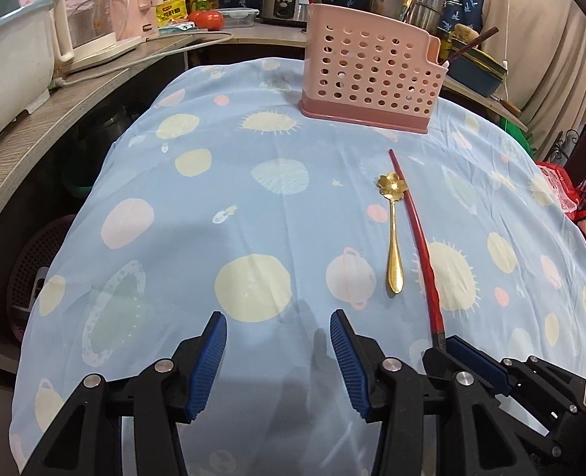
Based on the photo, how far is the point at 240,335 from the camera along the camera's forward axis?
135mm

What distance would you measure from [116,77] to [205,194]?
0.258 metres

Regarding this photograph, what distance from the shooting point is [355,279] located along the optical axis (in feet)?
0.545

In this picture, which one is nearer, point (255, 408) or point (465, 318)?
point (255, 408)

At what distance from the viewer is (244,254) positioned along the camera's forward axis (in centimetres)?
16.6

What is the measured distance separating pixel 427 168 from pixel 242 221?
0.693 feet

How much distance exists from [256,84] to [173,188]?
239 mm

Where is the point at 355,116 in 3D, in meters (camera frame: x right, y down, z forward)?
(0.080, -0.153, 0.291)

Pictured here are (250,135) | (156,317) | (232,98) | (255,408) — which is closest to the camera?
(255,408)

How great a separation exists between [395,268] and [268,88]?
30.8 cm

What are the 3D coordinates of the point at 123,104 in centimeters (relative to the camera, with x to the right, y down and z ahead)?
(-37.0, -30.5, 42.5)

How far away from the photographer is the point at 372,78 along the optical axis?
10.06 inches

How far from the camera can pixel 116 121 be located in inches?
16.06

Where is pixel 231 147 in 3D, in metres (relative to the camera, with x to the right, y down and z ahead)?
(-0.059, -0.088, 0.234)

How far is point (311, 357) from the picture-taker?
0.434ft

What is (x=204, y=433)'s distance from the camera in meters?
0.096

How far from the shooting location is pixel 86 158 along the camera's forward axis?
15.61 inches

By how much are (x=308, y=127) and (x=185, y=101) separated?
0.169 meters

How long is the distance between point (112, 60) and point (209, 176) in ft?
1.355

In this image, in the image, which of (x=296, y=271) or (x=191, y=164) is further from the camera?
(x=191, y=164)

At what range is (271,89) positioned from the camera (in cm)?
33.2

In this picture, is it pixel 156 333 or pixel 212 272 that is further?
pixel 212 272

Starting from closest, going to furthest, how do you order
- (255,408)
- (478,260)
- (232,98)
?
(255,408) → (478,260) → (232,98)
